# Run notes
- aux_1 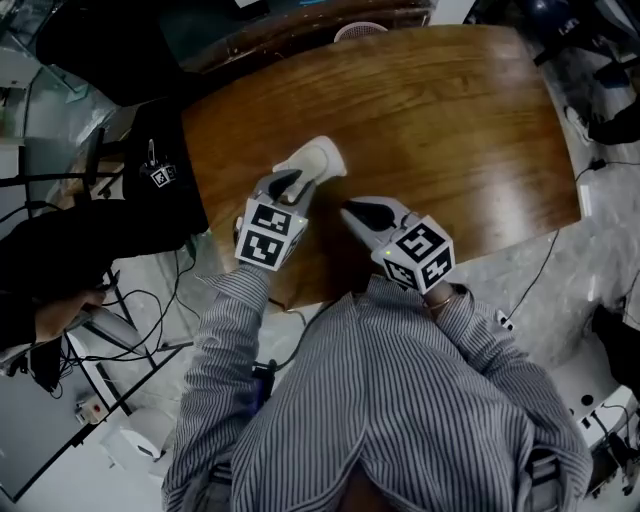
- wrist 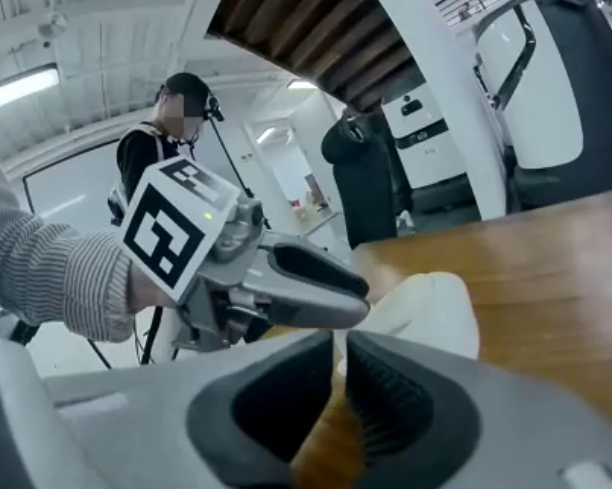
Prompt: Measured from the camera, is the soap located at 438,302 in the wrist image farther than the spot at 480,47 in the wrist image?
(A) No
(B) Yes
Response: A

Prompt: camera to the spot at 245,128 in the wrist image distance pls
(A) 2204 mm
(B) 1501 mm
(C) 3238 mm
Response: C

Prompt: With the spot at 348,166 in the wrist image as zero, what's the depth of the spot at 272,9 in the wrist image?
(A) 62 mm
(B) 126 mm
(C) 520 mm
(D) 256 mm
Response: C

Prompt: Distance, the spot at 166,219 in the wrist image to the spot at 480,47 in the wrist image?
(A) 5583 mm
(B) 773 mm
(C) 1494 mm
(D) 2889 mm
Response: C

